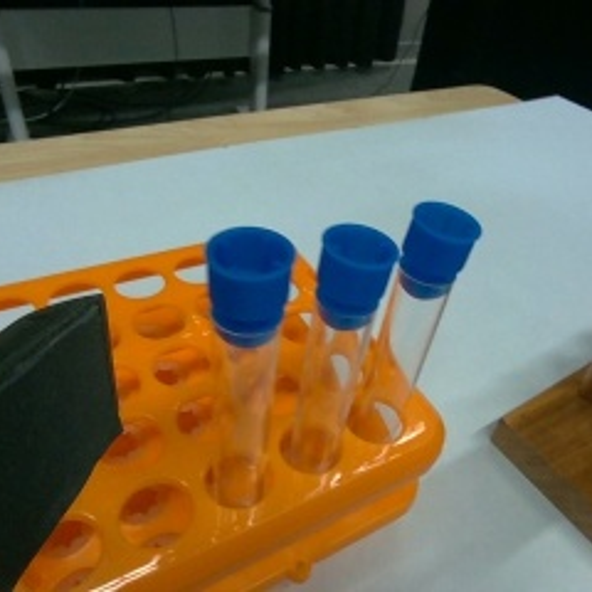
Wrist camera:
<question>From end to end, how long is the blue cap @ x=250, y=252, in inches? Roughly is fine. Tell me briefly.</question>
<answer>At full length, the blue cap @ x=250, y=252 measures close to 1 inch.</answer>
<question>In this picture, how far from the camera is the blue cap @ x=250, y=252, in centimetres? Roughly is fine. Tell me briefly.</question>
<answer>The blue cap @ x=250, y=252 sits 10 centimetres from the camera.</answer>
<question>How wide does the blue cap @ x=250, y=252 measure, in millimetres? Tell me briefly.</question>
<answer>The width across the blue cap @ x=250, y=252 works out to 13 millimetres.</answer>
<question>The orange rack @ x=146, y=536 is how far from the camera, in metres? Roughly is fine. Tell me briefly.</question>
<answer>Seen from the camera, the orange rack @ x=146, y=536 lies at a depth of 0.13 metres.</answer>
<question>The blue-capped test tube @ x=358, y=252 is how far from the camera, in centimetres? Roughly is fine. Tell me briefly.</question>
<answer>The blue-capped test tube @ x=358, y=252 lies at roughly 11 centimetres from the camera.</answer>
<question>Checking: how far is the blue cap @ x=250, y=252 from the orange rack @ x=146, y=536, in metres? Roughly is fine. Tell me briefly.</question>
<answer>The distance separating the blue cap @ x=250, y=252 and the orange rack @ x=146, y=536 is roughly 0.08 metres.</answer>
